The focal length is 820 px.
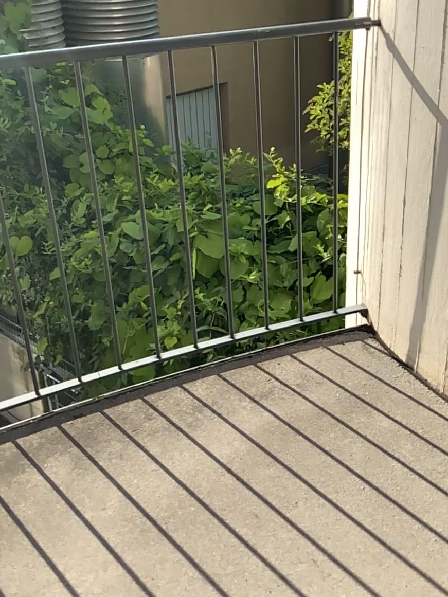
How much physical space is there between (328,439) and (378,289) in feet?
1.93

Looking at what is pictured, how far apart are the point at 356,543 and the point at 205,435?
57 centimetres

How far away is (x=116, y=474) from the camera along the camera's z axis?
7.23 feet

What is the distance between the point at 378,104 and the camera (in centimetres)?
244

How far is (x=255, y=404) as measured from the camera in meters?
2.45

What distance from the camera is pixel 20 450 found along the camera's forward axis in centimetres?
230

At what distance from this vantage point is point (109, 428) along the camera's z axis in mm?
2397

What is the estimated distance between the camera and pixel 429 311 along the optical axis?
7.93 feet

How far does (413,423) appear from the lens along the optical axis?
2314 millimetres

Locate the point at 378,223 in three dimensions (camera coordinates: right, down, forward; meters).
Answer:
(0.49, -0.24, 2.55)

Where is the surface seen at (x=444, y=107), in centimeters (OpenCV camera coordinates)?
(59, -51, 214)

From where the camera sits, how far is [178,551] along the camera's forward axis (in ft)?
6.38

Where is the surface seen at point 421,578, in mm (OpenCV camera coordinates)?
(444, 629, 1832)

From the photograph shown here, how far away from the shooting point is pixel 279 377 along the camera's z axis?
257 cm
